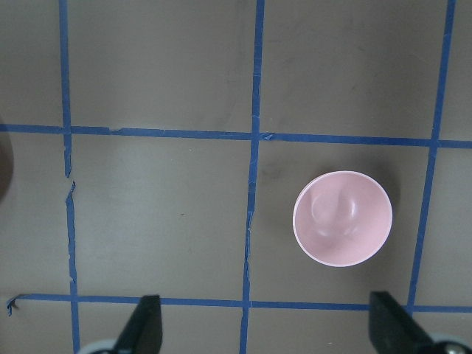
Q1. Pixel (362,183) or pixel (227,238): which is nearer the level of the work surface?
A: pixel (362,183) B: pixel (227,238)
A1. B

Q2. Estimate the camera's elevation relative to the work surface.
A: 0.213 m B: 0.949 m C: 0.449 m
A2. C

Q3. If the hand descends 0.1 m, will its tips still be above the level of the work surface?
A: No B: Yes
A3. B

